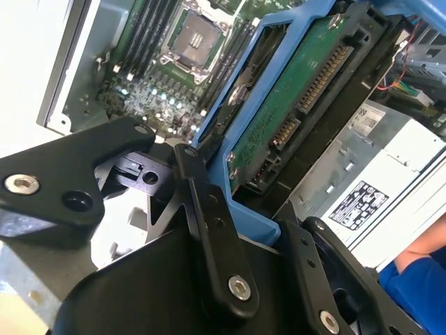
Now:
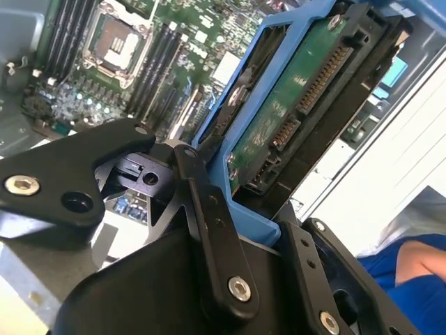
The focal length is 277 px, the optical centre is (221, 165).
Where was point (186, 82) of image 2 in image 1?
hidden
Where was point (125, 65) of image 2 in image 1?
[201, 61]
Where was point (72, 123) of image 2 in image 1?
[144, 118]
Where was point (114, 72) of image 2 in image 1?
[190, 67]
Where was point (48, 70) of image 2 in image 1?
[126, 65]
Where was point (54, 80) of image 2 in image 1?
[132, 75]
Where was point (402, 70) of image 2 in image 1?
out of view
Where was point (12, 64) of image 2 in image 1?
[100, 59]
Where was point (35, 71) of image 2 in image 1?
[115, 67]
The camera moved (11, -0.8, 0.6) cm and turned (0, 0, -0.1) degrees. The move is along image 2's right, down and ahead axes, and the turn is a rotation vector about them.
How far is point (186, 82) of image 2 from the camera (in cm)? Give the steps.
Same point in image 1: hidden, so can't triangulate
Estimated depth ≈ 41.0 cm
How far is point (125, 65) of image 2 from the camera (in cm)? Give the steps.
Same point in image 1: (201, 61)
Lens distortion: small
Corrected for the turn = (201, 61) rotated by (0, 0, 0.1) degrees = (201, 61)
Parallax in x = 201 - 125 = 76 px
Pixels from centre = 201 - 221 = -20 px
Depth = (focal length · move right - pixels from centre · move ahead) / parallax = (277 · 11 - (-20) · 0.6) / 76 = (3047 - (-12)) / 76 = 3059 / 76 = 40.2 cm
